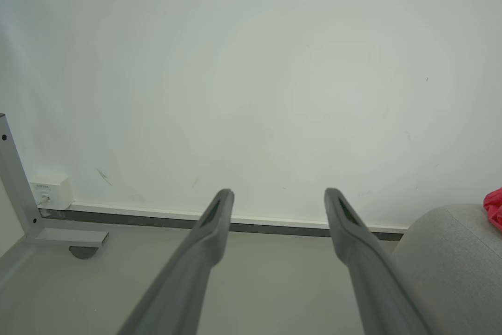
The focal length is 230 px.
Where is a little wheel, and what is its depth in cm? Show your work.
Location: (83, 252)
Endpoints: (71, 252), (94, 253)
Apparent size = sqrt((94 - 71)**2 + (253 - 252)**2) = 23 px
Real size ~ 5.8 cm
Distance from the camera = focal length * real size / apparent size = 230 * 5.8 / 23 = 58.0 cm
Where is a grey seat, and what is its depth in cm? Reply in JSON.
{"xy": [492, 290], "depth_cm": 39.9}
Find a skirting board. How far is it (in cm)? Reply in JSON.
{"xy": [79, 206], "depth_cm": 66.8}
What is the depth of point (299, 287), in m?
0.656
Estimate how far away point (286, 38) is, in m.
0.530
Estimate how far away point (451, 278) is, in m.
0.475
